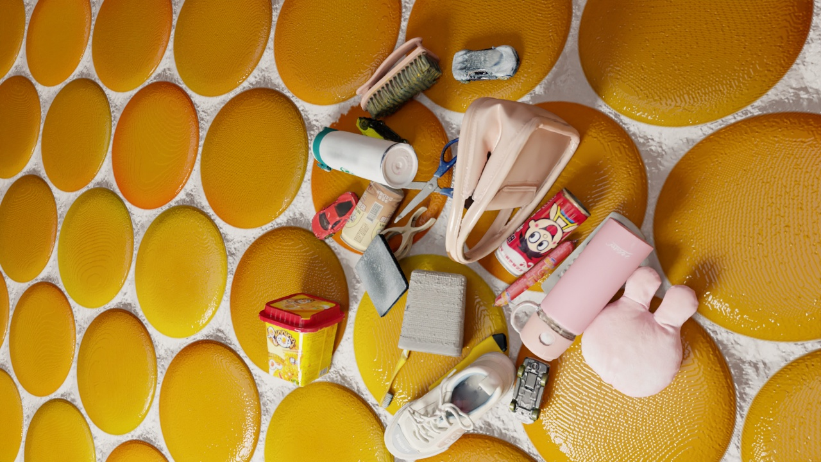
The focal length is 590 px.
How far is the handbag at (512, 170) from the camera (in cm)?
79.0
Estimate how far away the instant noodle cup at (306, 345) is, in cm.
97.7
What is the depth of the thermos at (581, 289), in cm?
76.1
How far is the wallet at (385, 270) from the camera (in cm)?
92.5
